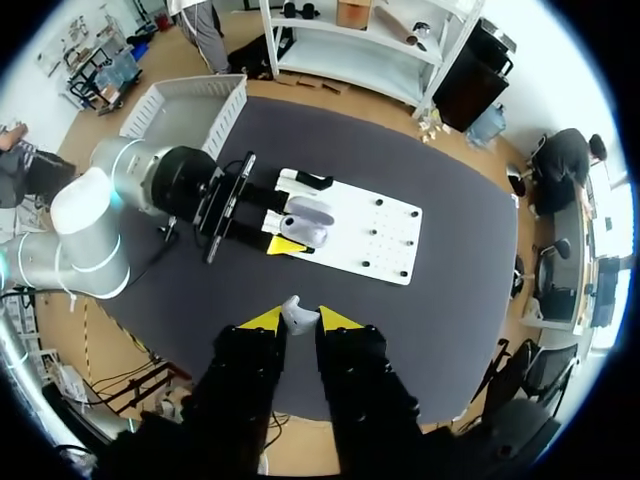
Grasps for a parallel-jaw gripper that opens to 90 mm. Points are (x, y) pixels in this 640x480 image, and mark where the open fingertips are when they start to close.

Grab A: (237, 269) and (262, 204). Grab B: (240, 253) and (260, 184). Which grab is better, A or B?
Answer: B

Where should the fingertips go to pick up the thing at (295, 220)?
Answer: [[266, 261], [294, 191]]

